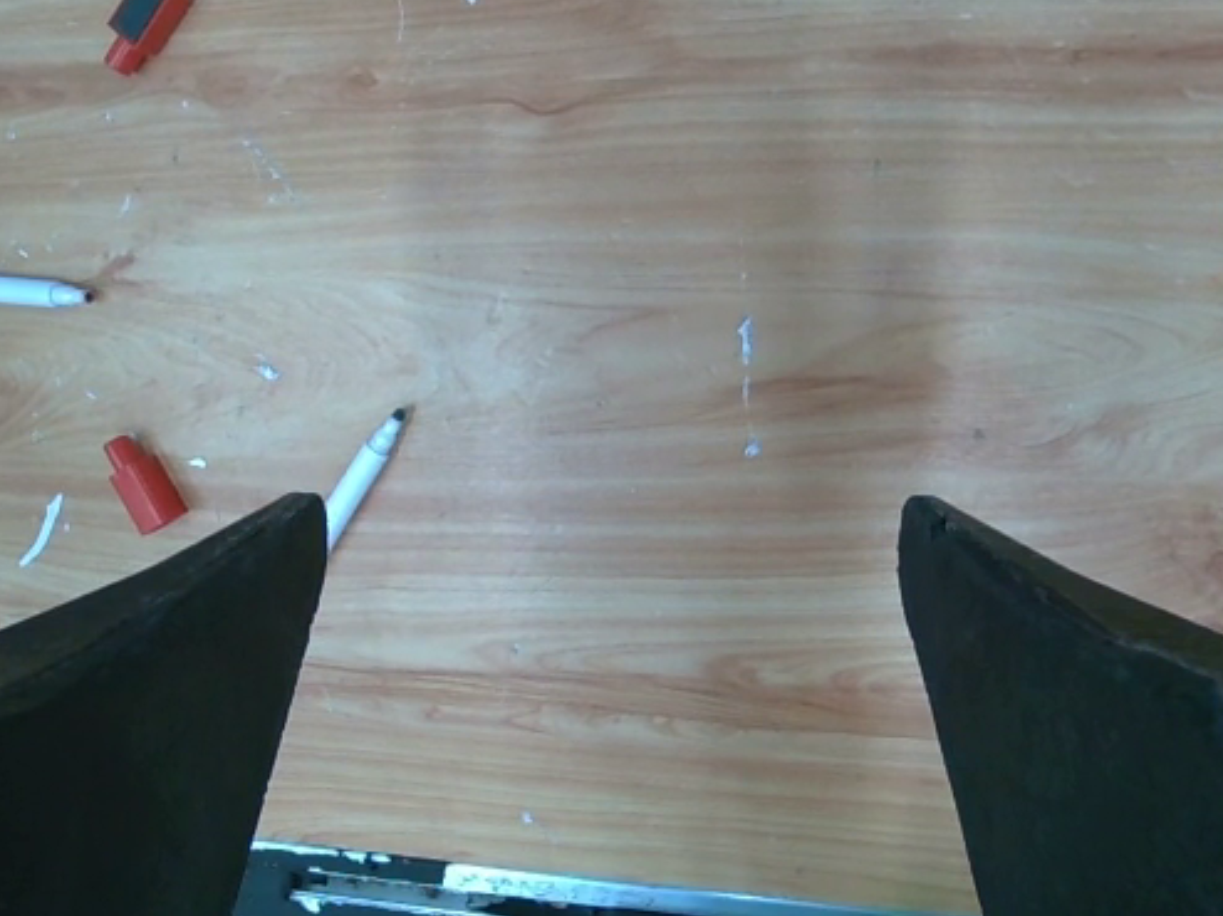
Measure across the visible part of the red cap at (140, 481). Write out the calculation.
Actual size ≈ 3.3 cm
Opposite edges: (116, 439), (165, 523)
Size in the image = sqrt((165 - 116)^2 + (523 - 439)^2) = 97 px
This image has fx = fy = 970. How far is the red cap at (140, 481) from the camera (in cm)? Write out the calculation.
Distance from the camera = focal length * actual size / size in the image = 970 * 3.3 / 97 = 33.0 cm
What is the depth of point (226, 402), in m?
0.324
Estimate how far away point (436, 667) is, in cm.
32.0
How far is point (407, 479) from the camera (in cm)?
31.4
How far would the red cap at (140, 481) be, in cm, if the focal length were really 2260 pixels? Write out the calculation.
Distance from the camera = focal length * actual size / size in the image = 2260 * 3.3 / 97 = 76.9 cm
